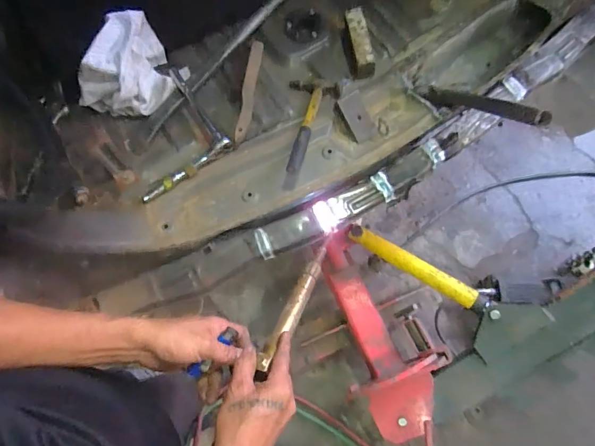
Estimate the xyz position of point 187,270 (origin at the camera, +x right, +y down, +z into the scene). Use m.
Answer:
(-0.203, 0.088, 0.687)

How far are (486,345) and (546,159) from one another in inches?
35.29

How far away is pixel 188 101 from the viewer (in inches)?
30.02

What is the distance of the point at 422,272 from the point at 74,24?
1112 mm

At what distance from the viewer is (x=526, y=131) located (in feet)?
5.34

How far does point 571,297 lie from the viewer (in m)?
0.96

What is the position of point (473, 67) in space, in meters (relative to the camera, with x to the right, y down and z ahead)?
(0.432, -0.384, 0.918)

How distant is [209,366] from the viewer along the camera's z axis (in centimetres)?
48.9

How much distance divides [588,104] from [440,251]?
3.227ft

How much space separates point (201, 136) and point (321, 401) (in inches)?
38.17

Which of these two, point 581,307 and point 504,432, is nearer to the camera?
point 581,307

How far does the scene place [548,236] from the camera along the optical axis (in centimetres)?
142.6

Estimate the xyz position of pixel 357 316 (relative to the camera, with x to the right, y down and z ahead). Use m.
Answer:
(0.186, 0.292, 1.162)

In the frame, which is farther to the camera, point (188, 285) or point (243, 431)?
point (188, 285)

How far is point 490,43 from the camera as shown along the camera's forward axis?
0.95m

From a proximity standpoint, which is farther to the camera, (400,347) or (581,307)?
(400,347)

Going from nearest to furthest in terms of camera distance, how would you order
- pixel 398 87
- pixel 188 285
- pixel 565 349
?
pixel 188 285 → pixel 398 87 → pixel 565 349

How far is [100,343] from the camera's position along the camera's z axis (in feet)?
1.34

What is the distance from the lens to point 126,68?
716 mm

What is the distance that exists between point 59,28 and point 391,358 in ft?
4.04

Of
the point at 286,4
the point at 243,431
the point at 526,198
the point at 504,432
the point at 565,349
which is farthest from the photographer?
the point at 526,198

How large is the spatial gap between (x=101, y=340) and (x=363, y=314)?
874 mm

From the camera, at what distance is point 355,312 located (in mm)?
1170
